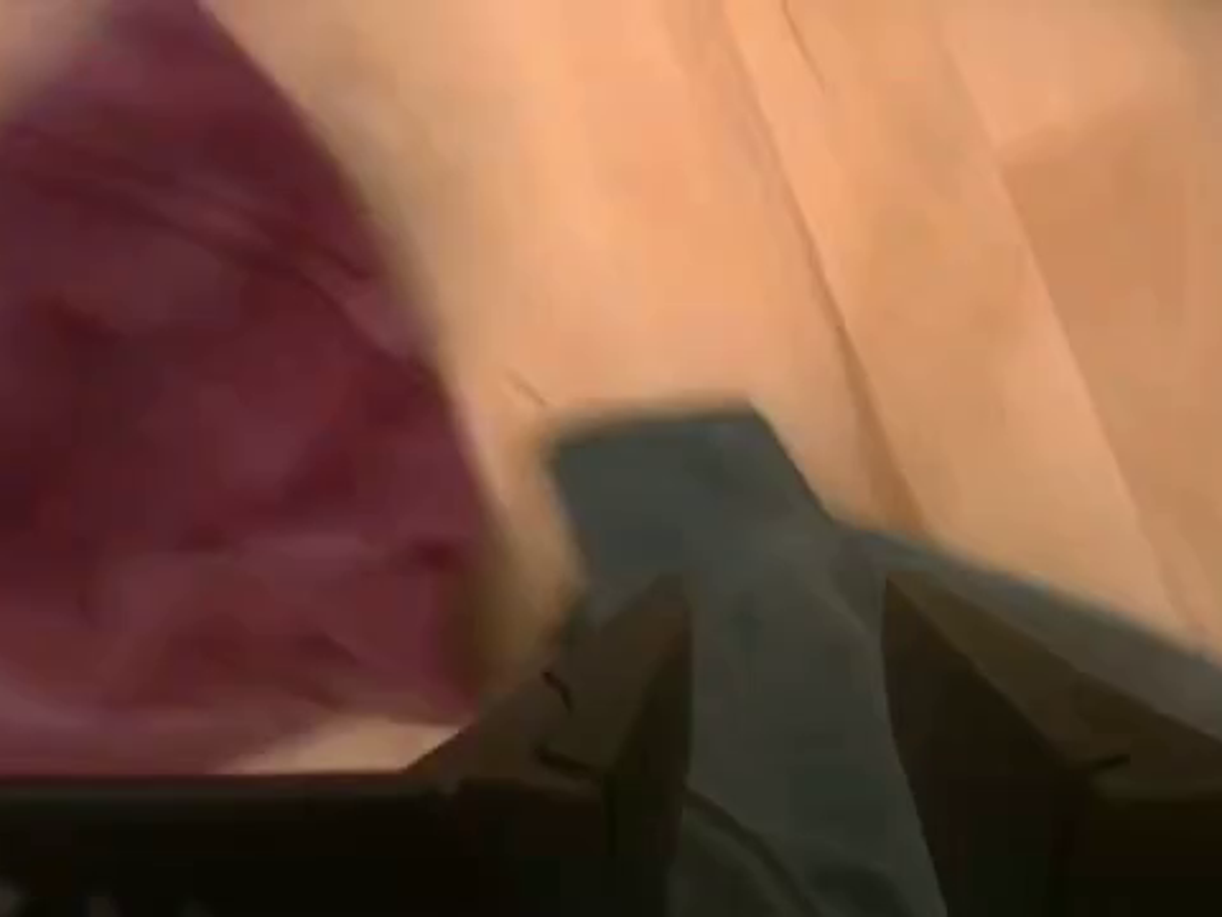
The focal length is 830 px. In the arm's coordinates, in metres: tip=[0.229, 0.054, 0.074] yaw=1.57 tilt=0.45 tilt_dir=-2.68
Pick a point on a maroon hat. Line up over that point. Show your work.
Maroon hat: pixel (164, 459)
Where the gripper would land: (839, 560)
Error right in the image ≈ -0.152 m
Error up in the image ≈ 0.023 m
Image right, in the arm's axes = (cos(yaw), sin(yaw)) = (cos(1.57), sin(1.57)) = (0.001, 1.000)
Image up, in the arm's axes = (-sin(yaw), cos(yaw)) = (-1.000, 0.001)
Move = error right * image right + error up * image up = -0.152 * (0.001, 1.000) + 0.023 * (-1.000, 0.001) = (-0.023, -0.152) m
New position = tip + move = (0.229, 0.054) + (-0.023, -0.152) = (0.206, -0.098) m
Length of the move = sqrt((-0.023)^2 + (-0.152)^2) = 0.154 m
Lined up already (within 0.02 m)? 0.154 >= 0.02, so no
